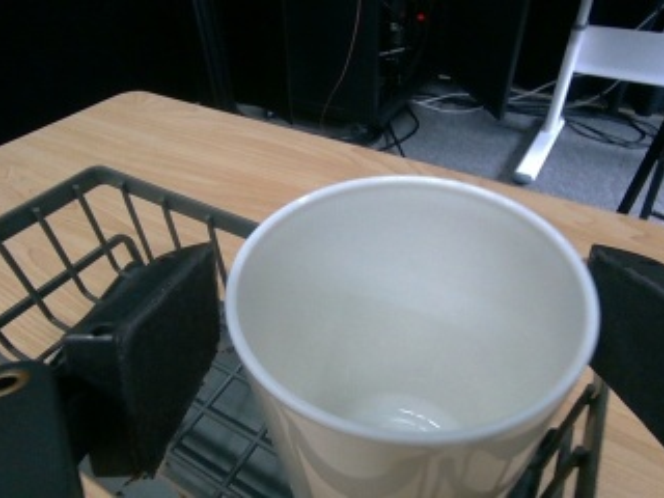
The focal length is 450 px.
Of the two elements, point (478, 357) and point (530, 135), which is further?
point (530, 135)

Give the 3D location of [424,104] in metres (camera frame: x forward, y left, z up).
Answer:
(1.917, -0.398, 0.619)

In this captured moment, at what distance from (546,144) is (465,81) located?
1.367 feet

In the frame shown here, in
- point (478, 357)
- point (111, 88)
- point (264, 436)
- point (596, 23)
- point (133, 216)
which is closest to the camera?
point (478, 357)

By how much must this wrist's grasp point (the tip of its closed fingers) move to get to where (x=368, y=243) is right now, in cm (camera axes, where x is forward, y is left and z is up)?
(0.6, 0.4, 0.8)

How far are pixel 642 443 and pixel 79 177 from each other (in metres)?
0.296

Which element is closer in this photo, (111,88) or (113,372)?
(113,372)

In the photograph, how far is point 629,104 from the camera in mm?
1717

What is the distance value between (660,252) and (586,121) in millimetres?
1669

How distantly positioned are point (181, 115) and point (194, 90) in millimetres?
1109

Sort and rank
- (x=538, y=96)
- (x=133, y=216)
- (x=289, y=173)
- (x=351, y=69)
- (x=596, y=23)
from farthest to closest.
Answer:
(x=538, y=96) > (x=596, y=23) > (x=351, y=69) > (x=289, y=173) > (x=133, y=216)

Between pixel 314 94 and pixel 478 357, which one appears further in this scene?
pixel 314 94

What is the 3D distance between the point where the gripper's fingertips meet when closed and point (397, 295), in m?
0.019

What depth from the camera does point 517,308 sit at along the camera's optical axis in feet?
0.329

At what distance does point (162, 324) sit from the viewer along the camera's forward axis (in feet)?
0.238

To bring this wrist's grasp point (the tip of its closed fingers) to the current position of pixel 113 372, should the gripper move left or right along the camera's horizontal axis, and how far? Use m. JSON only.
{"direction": "left", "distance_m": 0.044}

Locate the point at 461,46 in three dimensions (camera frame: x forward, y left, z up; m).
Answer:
(1.723, -0.505, 0.786)

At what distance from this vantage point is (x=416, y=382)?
14.6cm

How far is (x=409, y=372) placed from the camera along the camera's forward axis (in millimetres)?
145

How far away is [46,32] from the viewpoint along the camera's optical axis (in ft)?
3.627

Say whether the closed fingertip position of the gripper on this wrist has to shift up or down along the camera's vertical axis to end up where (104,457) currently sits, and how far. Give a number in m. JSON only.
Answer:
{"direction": "down", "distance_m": 0.024}

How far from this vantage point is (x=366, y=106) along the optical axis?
4.907 ft

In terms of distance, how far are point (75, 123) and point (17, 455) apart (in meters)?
0.537

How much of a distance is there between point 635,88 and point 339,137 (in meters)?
1.166

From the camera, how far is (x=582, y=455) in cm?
11.1

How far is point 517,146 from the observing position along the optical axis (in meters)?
1.612

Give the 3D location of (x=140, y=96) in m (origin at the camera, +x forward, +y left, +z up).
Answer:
(0.550, 0.230, 0.183)
